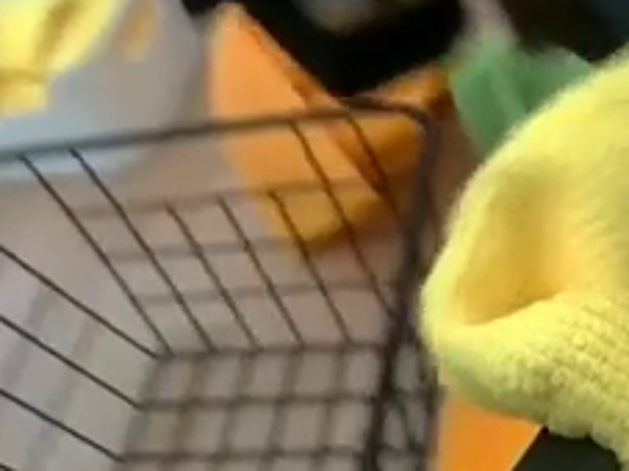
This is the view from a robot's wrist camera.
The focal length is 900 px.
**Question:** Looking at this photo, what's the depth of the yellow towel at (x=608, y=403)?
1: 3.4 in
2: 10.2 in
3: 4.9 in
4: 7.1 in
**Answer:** 1: 3.4 in

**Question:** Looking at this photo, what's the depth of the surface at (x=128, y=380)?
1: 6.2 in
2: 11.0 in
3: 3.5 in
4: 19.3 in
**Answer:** 4: 19.3 in

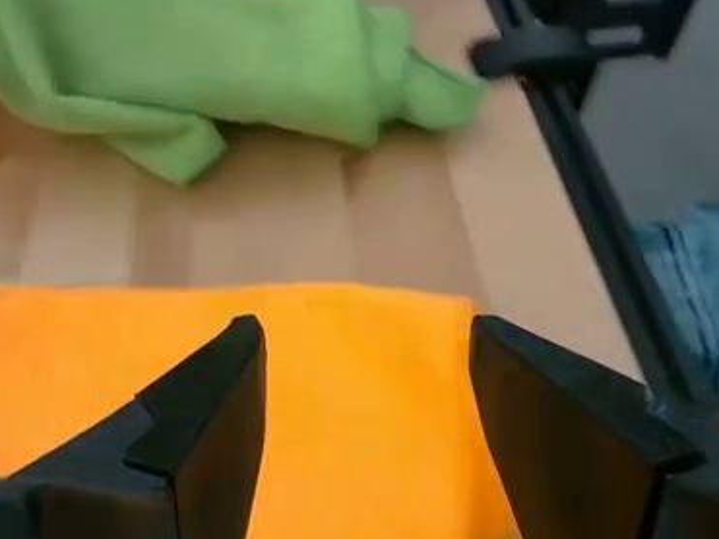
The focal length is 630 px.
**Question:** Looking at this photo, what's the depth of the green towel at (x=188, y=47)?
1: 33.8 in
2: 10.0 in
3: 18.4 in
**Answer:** 2: 10.0 in

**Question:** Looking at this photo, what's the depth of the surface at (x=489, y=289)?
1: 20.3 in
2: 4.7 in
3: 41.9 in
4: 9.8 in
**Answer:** 4: 9.8 in

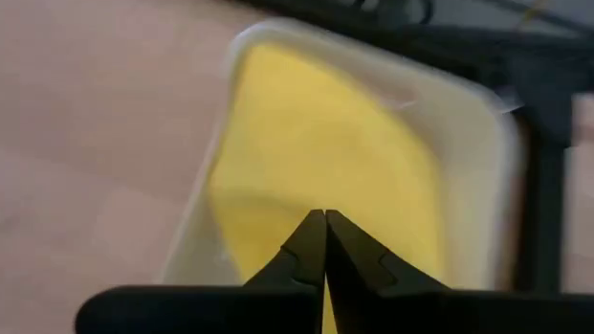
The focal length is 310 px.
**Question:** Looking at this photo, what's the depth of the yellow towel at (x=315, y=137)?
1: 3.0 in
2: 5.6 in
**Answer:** 2: 5.6 in

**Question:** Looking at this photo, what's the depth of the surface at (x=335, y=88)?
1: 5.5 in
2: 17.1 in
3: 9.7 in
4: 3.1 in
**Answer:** 1: 5.5 in

